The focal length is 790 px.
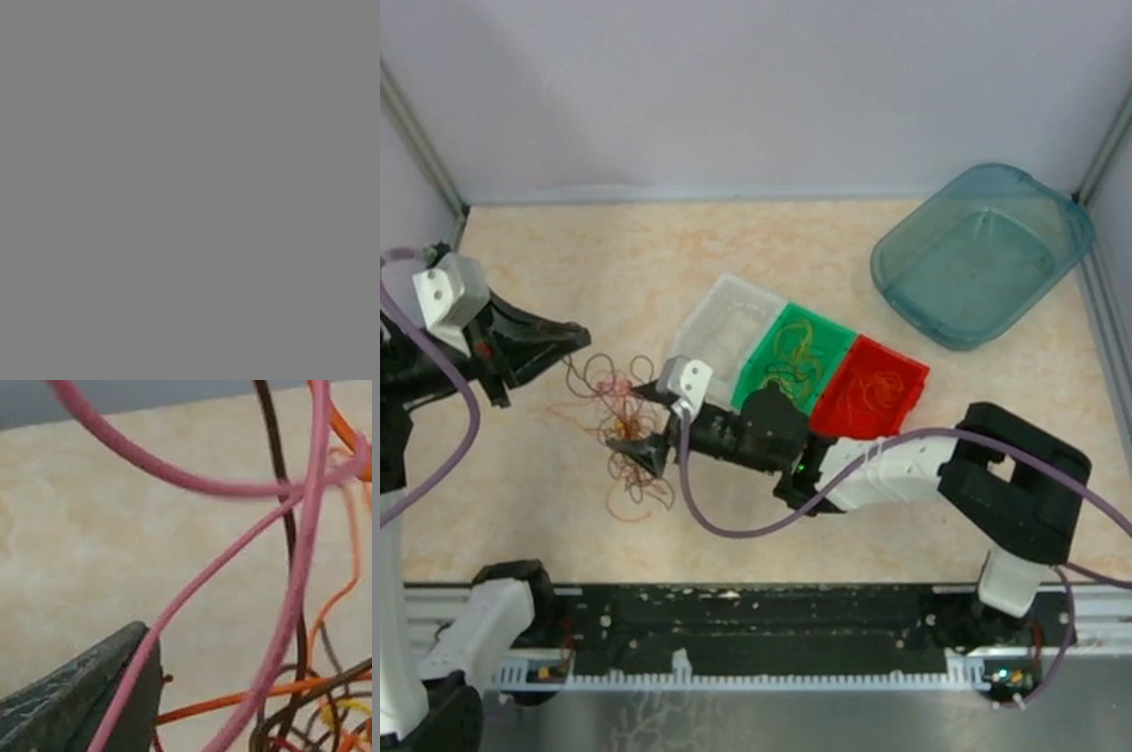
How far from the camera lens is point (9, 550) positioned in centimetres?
48.2

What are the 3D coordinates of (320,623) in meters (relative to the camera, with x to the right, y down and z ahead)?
(0.071, 0.030, 0.415)

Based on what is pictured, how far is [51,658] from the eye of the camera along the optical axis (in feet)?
1.384

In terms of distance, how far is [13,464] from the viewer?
0.537 m

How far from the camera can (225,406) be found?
1.839 ft

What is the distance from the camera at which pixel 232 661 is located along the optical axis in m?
0.404

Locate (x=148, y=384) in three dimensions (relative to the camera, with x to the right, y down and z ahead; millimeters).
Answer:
(-26, -137, 608)

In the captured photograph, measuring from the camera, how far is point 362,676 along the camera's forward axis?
39.4cm

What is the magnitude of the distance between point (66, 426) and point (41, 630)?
18.0cm

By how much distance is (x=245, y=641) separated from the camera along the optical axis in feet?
1.352

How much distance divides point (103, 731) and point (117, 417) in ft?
1.536

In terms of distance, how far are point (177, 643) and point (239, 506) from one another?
0.361 ft

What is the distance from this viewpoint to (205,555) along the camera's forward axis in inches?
18.10

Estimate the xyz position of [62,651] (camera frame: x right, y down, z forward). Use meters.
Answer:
(-0.060, 0.043, 0.425)

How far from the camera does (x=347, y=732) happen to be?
0.364 m
